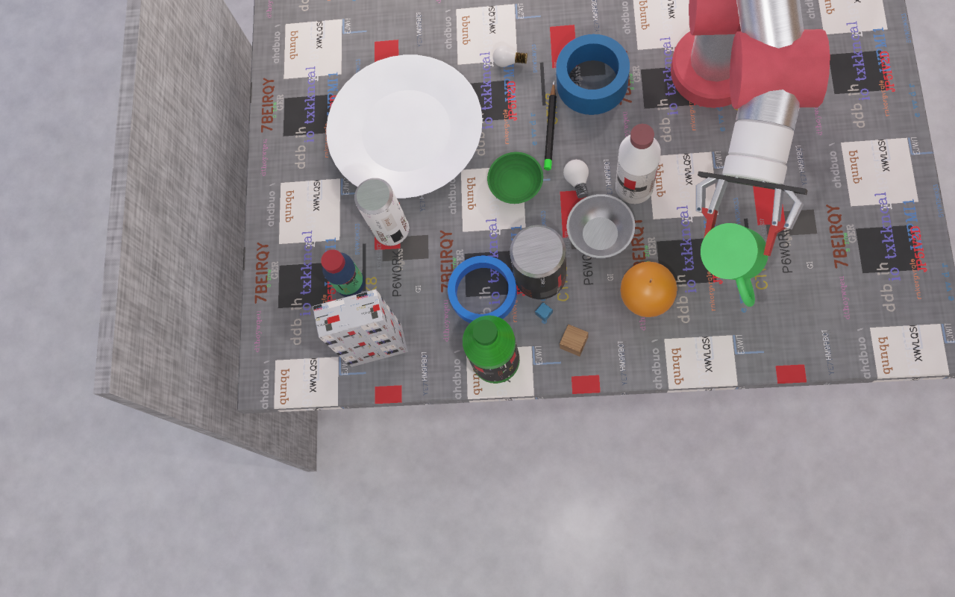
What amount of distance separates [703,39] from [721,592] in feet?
3.700

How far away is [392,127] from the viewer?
141.6cm

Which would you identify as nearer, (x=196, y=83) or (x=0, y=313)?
(x=196, y=83)

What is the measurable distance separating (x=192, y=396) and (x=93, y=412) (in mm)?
868

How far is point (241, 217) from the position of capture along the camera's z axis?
1.629 metres

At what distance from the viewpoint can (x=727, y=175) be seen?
3.859 feet

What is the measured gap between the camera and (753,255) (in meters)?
1.128

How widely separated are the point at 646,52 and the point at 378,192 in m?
0.483

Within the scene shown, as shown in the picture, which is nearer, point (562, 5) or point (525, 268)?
point (525, 268)

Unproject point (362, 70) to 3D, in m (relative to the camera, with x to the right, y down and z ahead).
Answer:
(-0.176, -0.350, 1.428)

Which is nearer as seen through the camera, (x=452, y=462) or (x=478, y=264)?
(x=478, y=264)

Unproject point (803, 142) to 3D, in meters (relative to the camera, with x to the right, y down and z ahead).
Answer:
(0.472, -0.227, 1.346)

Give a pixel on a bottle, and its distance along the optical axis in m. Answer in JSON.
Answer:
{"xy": [492, 348], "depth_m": 1.166}

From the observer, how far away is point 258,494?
201.4 cm

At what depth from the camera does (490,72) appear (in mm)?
1430

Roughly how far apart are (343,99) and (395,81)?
8.5 centimetres

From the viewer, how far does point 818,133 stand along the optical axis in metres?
1.348

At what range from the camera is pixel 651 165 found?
1231mm

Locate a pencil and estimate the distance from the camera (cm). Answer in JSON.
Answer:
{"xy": [550, 129], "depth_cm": 138.1}
